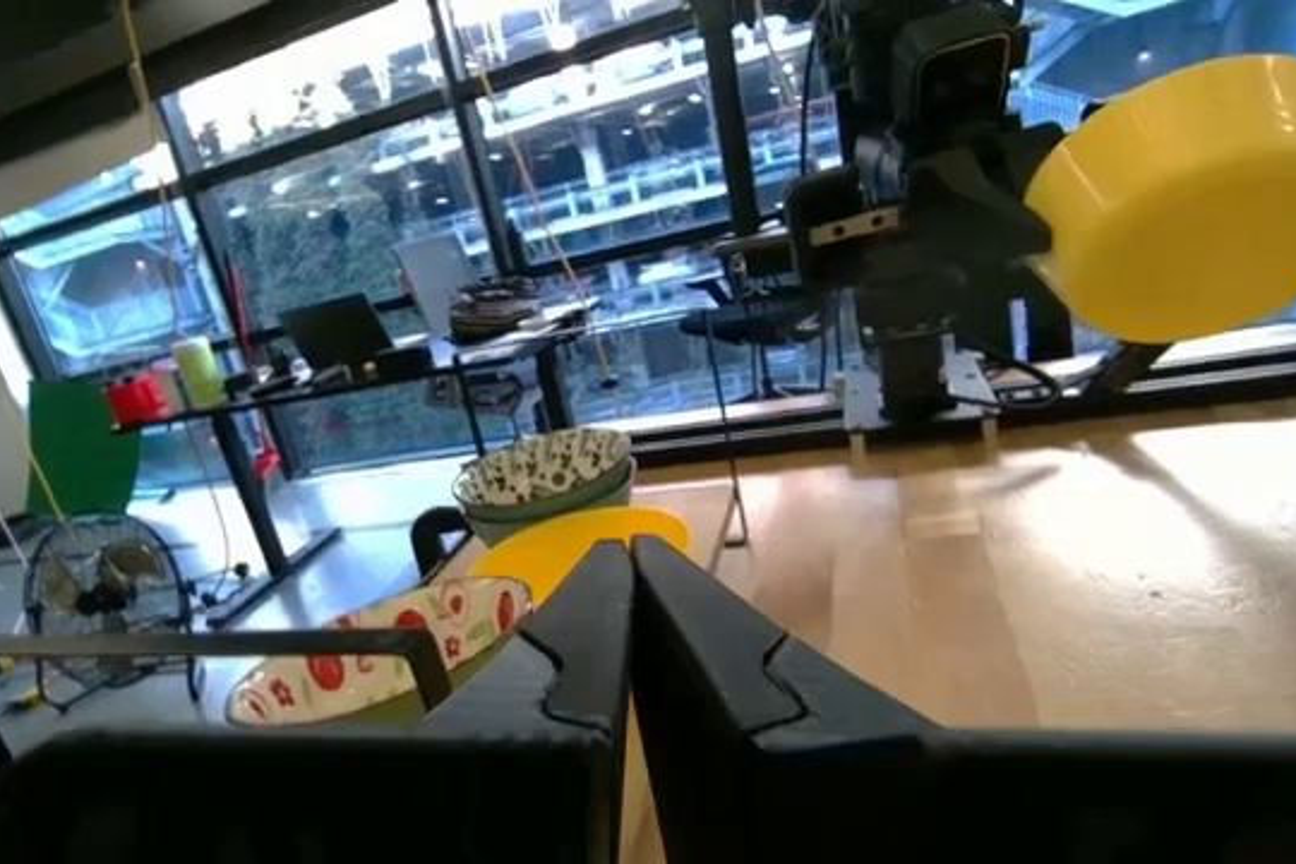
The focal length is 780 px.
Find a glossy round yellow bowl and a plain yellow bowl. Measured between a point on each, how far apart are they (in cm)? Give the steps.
Glossy round yellow bowl: pixel (1172, 193), depth ≈ 30.2 cm
Plain yellow bowl: pixel (543, 550), depth ≈ 42.9 cm
Offset across the image ≈ 29.6 cm
Depth offset = 42.9 − 30.2 = 12.7 cm
Straight-line distance = √(offset across the image² + depth offset²) = √(29.6² + 12.7²) = 32.2 cm
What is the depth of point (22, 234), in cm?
379.2
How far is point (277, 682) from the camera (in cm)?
32.0
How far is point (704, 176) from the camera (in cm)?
314.5
